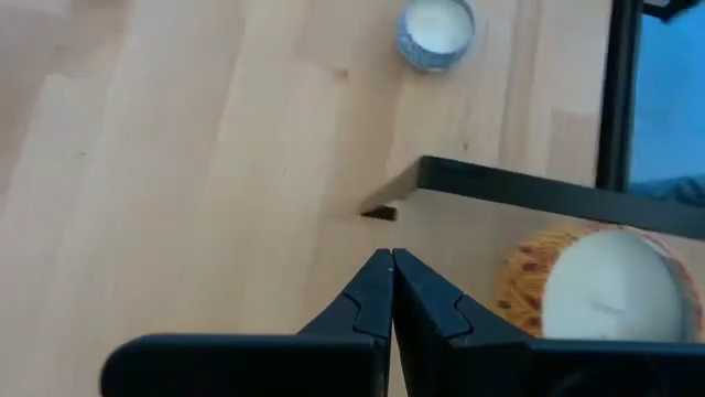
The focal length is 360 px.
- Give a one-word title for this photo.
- Tabletop
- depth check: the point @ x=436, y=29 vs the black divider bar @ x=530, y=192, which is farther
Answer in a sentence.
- That's the point @ x=436, y=29.
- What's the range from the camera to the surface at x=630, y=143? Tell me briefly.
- 32.3 cm from the camera.
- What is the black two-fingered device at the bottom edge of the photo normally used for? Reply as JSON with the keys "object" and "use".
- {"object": "gripper", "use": "grasping and holding objects"}
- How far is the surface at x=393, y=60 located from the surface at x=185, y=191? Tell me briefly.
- About 20.7 cm, straight-line.
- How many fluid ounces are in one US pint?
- 16 fluid ounces
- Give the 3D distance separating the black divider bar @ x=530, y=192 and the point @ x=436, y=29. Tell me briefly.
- approx 21.4 cm
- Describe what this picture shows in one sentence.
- A black gripper is seen above a pale wooden surface with a small blue-and-white round container, a larger round object with a white top and an orange patterned side, and some black bars.
